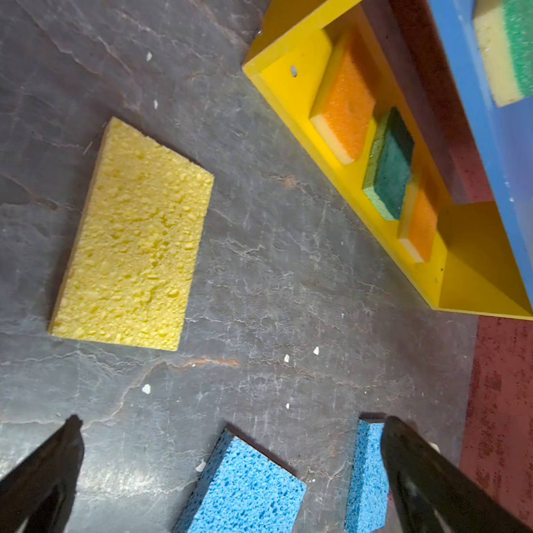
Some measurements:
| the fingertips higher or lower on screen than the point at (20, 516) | Higher. |
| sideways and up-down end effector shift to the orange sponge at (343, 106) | 4.5 inches to the right, 3.4 inches up. |
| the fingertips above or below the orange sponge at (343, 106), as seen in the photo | Below. |
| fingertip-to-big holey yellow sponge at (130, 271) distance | 4.6 inches. |
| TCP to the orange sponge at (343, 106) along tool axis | 10.5 inches. |
